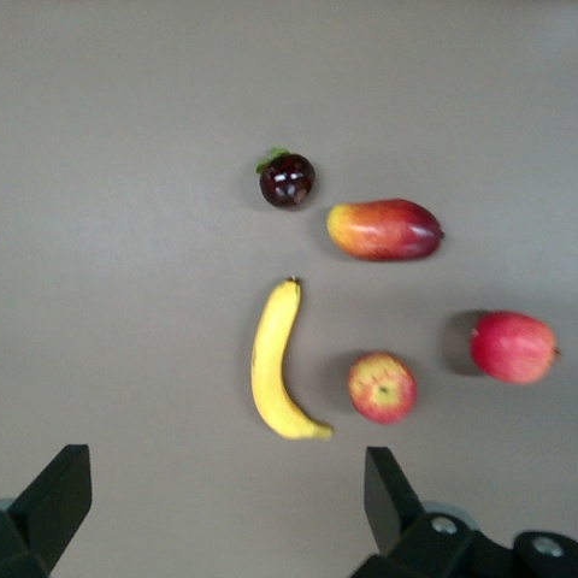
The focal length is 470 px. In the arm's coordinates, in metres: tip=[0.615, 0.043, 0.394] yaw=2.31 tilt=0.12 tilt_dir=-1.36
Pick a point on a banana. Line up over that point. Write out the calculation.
Banana: pixel (277, 363)
Going straight down, the gripper lands at: (281, 338)
Offset right in the image ≈ -0.004 m
Offset up in the image ≈ -0.029 m
Image right, in the arm's axes = (cos(yaw), sin(yaw)) = (cos(2.31), sin(2.31)) = (-0.674, 0.739)
Image up, in the arm's axes = (-sin(yaw), cos(yaw)) = (-0.739, -0.674)
Move = offset right * image right + offset up * image up = -0.004 * (-0.674, 0.739) + (-0.029) * (-0.739, -0.674) = (0.024, 0.017) m
New position = tip + move = (0.615, 0.043) + (0.024, 0.017) = (0.639, 0.060) m
Length of the move = sqrt(0.024^2 + 0.017^2) = 0.029 m
Already lined up (within 0.02 m)? 0.029 >= 0.02, so no
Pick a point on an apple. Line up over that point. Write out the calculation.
Apple: pixel (382, 385)
Going straight down, the gripper lands at: (281, 338)
Offset right in the image ≈ 0.107 m
Offset up in the image ≈ -0.047 m
Image right, in the arm's axes = (cos(yaw), sin(yaw)) = (cos(2.31), sin(2.31)) = (-0.674, 0.739)
Image up, in the arm's axes = (-sin(yaw), cos(yaw)) = (-0.739, -0.674)
Move = offset right * image right + offset up * image up = 0.107 * (-0.674, 0.739) + (-0.047) * (-0.739, -0.674) = (-0.037, 0.111) m
New position = tip + move = (0.615, 0.043) + (-0.037, 0.111) = (0.578, 0.154) m
Length of the move = sqrt((-0.037)^2 + 0.111^2) = 0.117 m
Already lined up (within 0.02 m)? 0.117 >= 0.02, so no
